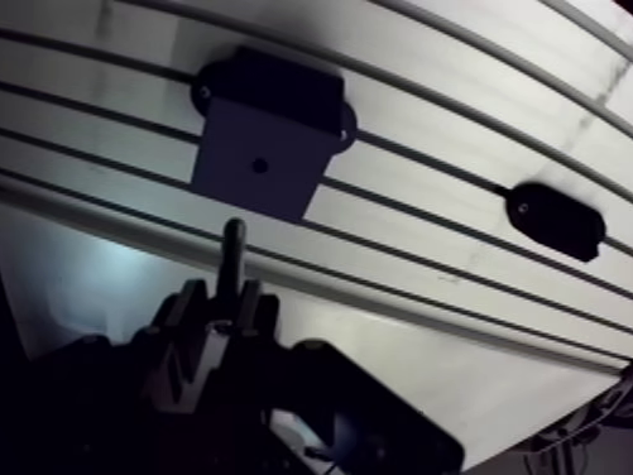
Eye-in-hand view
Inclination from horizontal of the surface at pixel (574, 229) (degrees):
66
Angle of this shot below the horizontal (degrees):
44
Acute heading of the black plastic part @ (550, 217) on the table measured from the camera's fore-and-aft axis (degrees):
87
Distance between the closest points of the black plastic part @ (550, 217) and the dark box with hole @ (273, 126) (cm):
13
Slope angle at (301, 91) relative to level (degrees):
89
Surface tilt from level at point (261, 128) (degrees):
0
